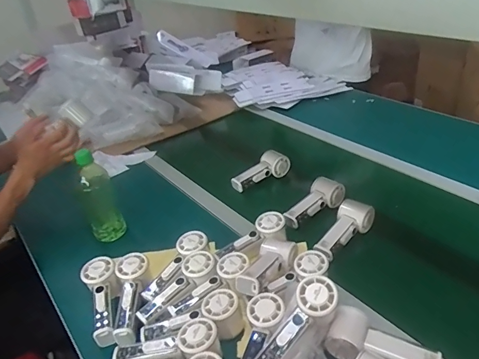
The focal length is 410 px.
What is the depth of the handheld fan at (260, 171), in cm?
103.5
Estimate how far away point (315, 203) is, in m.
0.873
